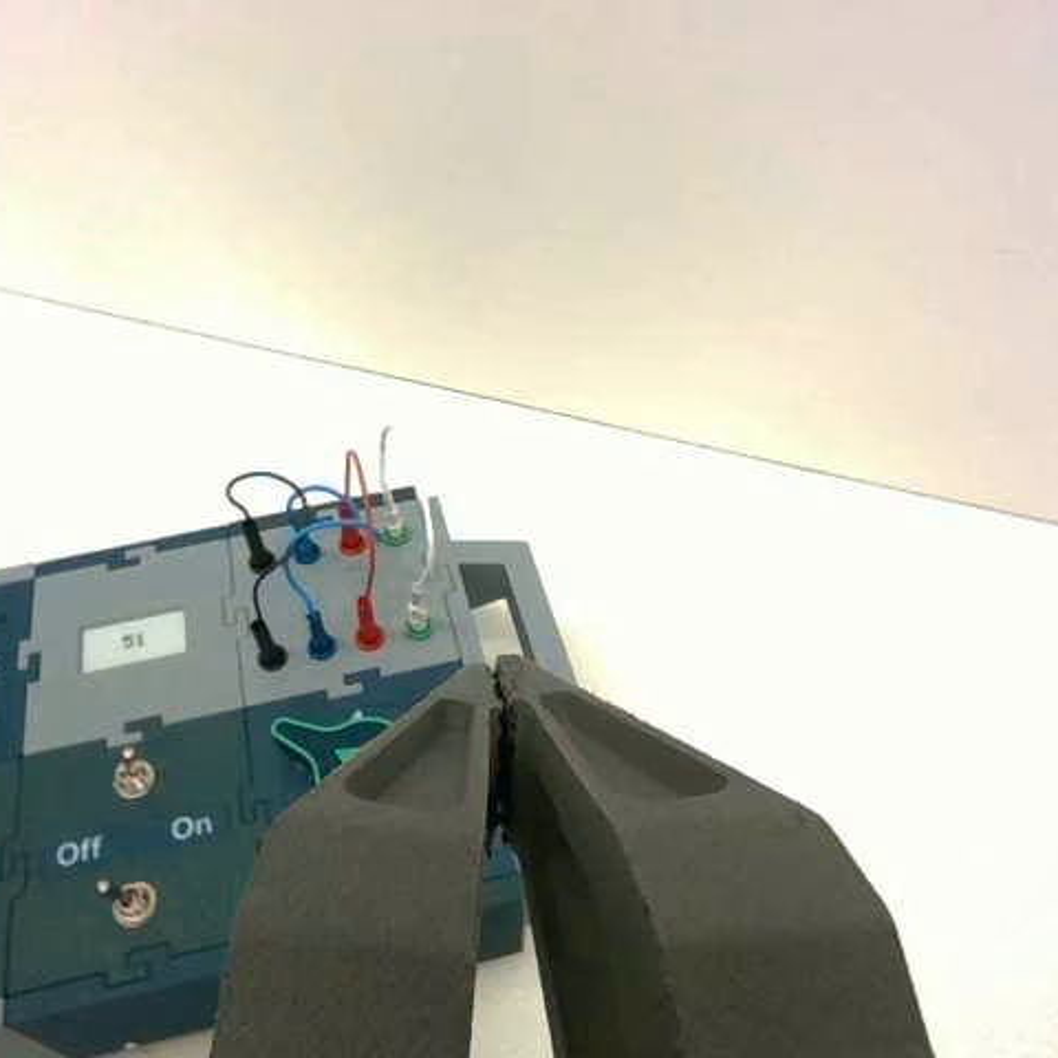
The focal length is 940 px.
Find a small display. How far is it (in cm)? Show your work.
Pixel: (131, 640)
Endpoints: (83, 652), (186, 630)
Size in the image = sqrt((186 - 83)^2 + (652 - 630)^2) = 105 px
True size: about 5.0 cm
Distance from the camera = focal length * true size / size in the image = 940 * 5.0 / 105 = 44.8 cm
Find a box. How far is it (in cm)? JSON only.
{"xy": [177, 838], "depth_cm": 38.2}
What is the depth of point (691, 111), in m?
0.460
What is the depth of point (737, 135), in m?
0.460
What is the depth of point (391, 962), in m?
0.070
